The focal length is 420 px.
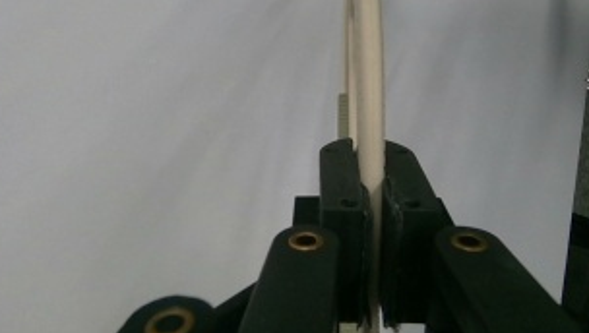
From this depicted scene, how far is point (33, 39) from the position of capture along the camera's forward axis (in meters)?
0.286

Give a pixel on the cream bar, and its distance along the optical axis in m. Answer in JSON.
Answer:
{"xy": [367, 64], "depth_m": 0.090}

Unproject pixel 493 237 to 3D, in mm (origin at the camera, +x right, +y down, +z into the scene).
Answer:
(35, 13, 73)

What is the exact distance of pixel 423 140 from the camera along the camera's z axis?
0.758 feet

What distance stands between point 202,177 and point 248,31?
11.5 cm

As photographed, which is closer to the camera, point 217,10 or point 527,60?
point 527,60

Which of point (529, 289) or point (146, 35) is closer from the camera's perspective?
point (529, 289)

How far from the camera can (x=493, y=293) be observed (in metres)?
0.060

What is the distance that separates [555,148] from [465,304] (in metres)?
0.206

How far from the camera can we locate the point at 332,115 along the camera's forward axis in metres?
0.244

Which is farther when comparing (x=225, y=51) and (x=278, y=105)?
(x=225, y=51)

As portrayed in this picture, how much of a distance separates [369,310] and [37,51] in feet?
0.934

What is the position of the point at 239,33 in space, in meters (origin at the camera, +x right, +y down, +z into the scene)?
(-0.037, -0.090, 0.284)

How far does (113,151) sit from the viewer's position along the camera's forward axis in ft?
0.772

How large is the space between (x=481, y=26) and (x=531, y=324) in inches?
10.75

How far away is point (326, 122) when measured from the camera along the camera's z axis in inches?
9.50

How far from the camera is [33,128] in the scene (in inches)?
9.68

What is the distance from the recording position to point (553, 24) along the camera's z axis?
0.278 meters
